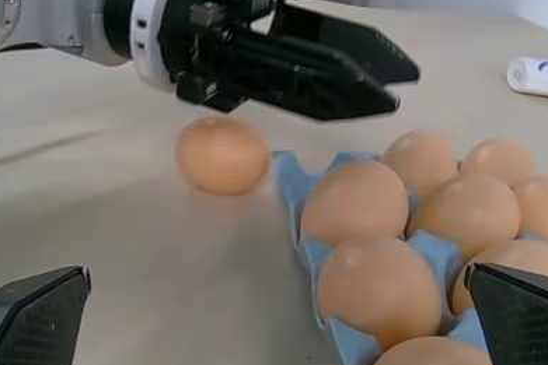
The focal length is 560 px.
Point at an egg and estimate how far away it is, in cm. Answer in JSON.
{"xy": [222, 155], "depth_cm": 28.9}
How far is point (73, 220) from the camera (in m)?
0.273
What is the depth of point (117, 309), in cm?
22.5
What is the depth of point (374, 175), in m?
0.229
